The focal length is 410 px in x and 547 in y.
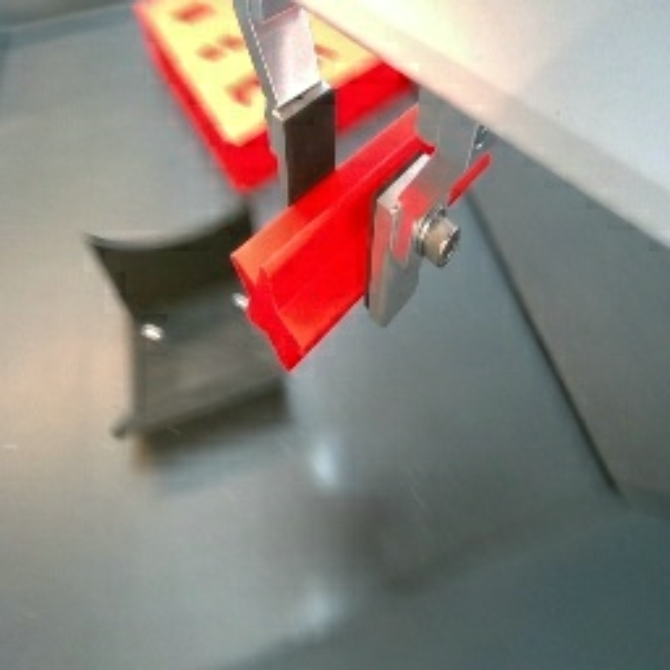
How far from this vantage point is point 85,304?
14.07 inches

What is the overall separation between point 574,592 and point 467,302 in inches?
7.14

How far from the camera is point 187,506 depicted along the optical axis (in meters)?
0.285

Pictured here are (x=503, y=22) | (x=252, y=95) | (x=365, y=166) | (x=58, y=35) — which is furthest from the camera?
(x=58, y=35)

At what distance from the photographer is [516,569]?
24.7 cm

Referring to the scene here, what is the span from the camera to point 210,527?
0.918ft

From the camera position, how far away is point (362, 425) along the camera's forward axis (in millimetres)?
308

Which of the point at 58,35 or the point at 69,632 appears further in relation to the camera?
the point at 58,35

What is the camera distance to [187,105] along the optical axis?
456mm

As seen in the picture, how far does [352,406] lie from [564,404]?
16.3 cm

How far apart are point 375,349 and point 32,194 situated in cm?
37.0

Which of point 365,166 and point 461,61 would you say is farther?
point 365,166

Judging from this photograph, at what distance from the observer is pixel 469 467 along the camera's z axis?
29.4cm

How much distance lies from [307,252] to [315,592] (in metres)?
0.194

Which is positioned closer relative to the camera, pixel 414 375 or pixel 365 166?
pixel 365 166

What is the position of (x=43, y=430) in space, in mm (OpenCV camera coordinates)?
(-218, 55, 310)

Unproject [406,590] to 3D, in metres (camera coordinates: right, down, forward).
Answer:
(0.051, 0.123, 0.260)

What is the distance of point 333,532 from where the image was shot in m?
0.278

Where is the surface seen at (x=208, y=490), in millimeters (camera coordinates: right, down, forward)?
(-85, 83, 290)

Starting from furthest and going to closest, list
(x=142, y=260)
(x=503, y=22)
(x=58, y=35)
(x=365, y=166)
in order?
(x=58, y=35), (x=142, y=260), (x=365, y=166), (x=503, y=22)

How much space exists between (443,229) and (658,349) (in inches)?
9.73

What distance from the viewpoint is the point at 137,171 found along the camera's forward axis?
42.6 cm

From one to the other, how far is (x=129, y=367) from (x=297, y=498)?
0.510 ft
